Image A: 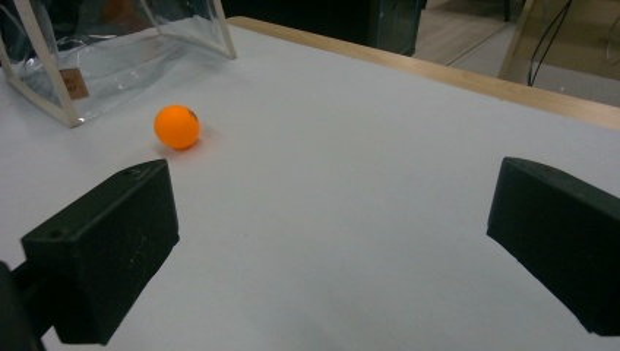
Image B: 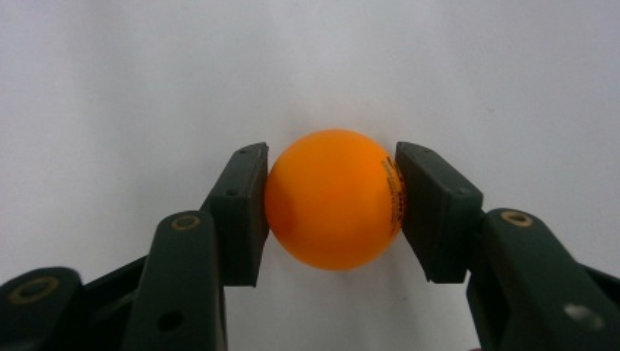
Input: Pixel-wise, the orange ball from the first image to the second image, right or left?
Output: Right
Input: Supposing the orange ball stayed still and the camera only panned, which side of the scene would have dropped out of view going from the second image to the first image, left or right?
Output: Left
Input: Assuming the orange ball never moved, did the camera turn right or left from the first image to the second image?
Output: Left
